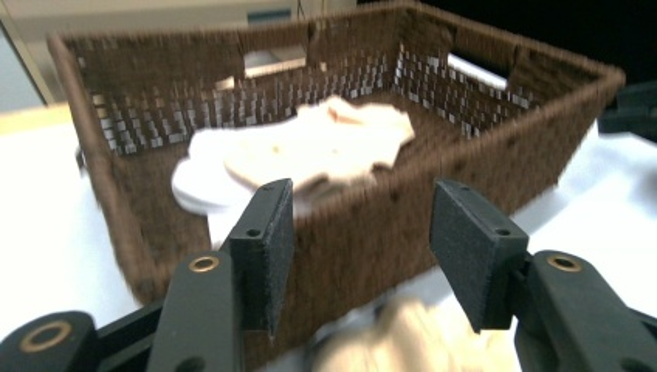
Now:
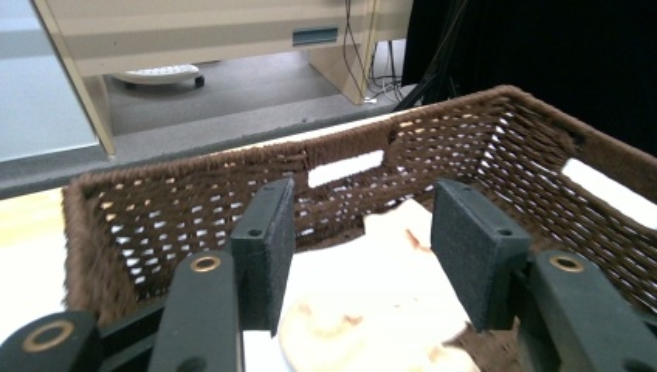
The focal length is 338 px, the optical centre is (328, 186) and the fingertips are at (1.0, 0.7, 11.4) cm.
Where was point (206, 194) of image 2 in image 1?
[162, 70]
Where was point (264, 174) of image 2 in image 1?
[207, 55]
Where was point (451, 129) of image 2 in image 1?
[362, 34]
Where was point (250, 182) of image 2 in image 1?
[197, 62]
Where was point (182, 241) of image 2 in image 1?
[143, 108]
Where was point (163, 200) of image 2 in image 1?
[128, 68]
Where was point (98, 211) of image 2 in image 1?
[76, 64]
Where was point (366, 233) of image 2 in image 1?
[298, 117]
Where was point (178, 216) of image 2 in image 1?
[141, 85]
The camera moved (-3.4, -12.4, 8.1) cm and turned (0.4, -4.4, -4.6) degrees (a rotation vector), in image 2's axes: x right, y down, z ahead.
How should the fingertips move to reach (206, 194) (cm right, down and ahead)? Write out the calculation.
In image 1: (162, 70)
Lens distortion: small
Corrected for the turn = (162, 70) rotated by (-0.4, 4.4, 4.6) degrees = (203, 65)
Disparity in y = 65 − 194 = -129 px
Pixels from centre = 65 − 186 = -121 px
Depth = (focal length × move down − pixels from centre × move ahead) / disparity = (338 × (-12.4) − (-121) × 8.1) / (-129) = (-4191.2 − (-980.1)) / (-129) = -3211.1 / (-129) = 24.9 cm
Right of the camera = (x − centre x) × depth / focal length = (206 − 328) × 24.9 / 338 = -9.0 cm
Down from the camera = (y − centre y) × depth / focal length = (194 − 186) × 24.9 / 338 = 0.6 cm
Offset = (right, down, depth) − fingertips = (-9.0, 0.6, 24.9) − (1.0, 0.7, 11.4) = (-10.0, -0.1, 13.5) cm
Is that point where the fingertips would close? no
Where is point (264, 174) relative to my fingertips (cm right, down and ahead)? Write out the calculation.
In image 1: (207, 55)
Lens distortion: small
Corrected for the turn = (207, 55) rotated by (-0.4, 4.4, 4.6) degrees = (246, 53)
Disparity in y = 53 − 174 = -121 px
Pixels from centre = 53 − 186 = -133 px
Depth = (focal length × move down − pixels from centre × move ahead) / disparity = (338 × (-12.4) − (-133) × 8.1) / (-121) = (-4191.2 − (-1077.3)) / (-121) = -3113.9 / (-121) = 25.7 cm
Right of the camera = (x − centre x) × depth / focal length = (264 − 328) × 25.7 / 338 = -4.9 cm
Down from the camera = (y − centre y) × depth / focal length = (174 − 186) × 25.7 / 338 = -0.9 cm
Offset = (right, down, depth) − fingertips = (-4.9, -0.9, 25.7) − (1.0, 0.7, 11.4) = (-5.9, -1.6, 14.3) cm
Is that point where the fingertips would close? no
